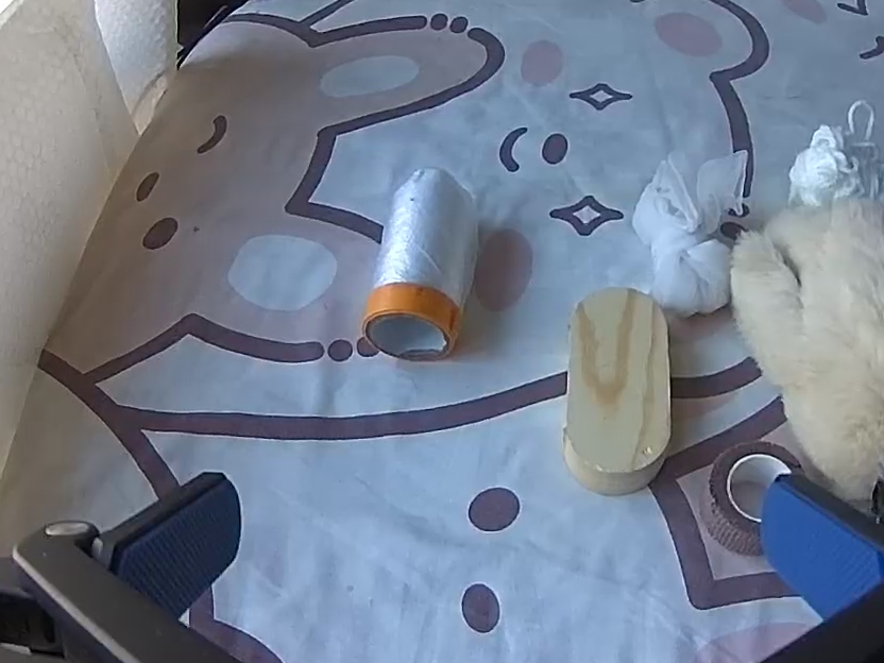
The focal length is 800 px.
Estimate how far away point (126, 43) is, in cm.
48.9
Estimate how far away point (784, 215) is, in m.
0.363
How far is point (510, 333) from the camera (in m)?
0.380
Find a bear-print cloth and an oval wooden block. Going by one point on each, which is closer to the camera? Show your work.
Bear-print cloth: pixel (610, 74), depth ≈ 49.3 cm
Oval wooden block: pixel (617, 388), depth ≈ 33.2 cm
Compare the depths: 33.2 < 49.3
Answer: oval wooden block
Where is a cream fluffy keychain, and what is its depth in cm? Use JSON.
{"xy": [865, 340], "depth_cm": 29.0}
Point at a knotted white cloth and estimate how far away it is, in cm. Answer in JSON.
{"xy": [690, 228], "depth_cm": 36.9}
